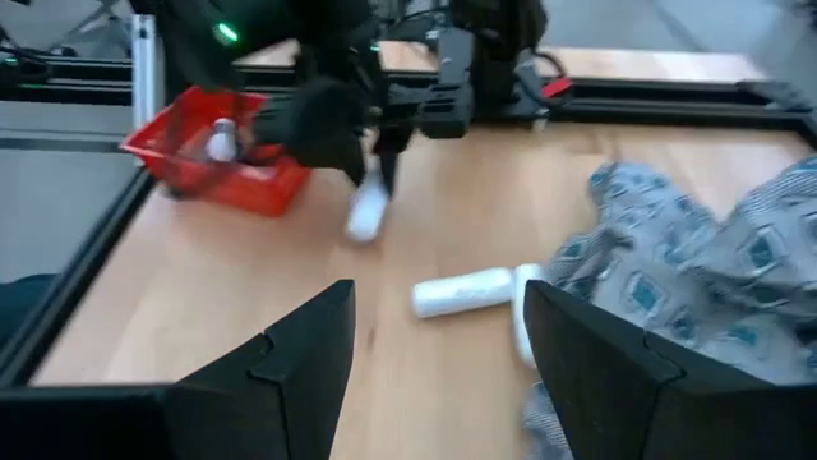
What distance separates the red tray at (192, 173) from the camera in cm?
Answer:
36.2 cm
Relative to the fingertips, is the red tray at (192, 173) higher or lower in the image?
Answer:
higher
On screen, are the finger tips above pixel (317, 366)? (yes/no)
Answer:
yes
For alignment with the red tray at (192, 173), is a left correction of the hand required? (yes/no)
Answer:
yes
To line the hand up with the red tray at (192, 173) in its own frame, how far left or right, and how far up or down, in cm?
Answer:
left: 20.0 cm; down: 2.7 cm
